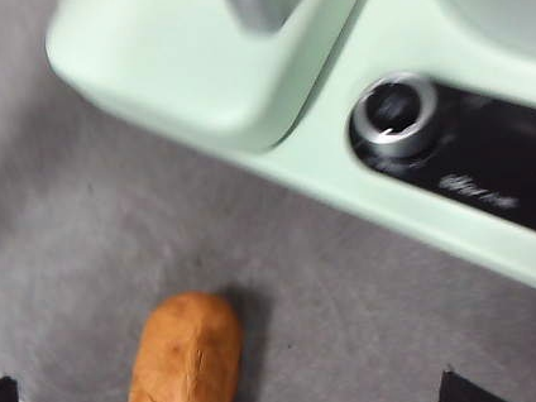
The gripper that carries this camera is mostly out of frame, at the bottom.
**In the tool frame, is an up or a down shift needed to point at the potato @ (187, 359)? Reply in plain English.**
For pointing at the potato @ (187, 359), the required vertical shift in gripper coordinates is down.

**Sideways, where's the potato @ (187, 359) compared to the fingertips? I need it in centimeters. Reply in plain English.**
The left/right gap between the gripper fingers and the potato @ (187, 359) measures 2.1cm left.

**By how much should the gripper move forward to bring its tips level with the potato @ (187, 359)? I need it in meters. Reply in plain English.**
The approach-axis offset between the TCP and the potato @ (187, 359) is 0.152m.

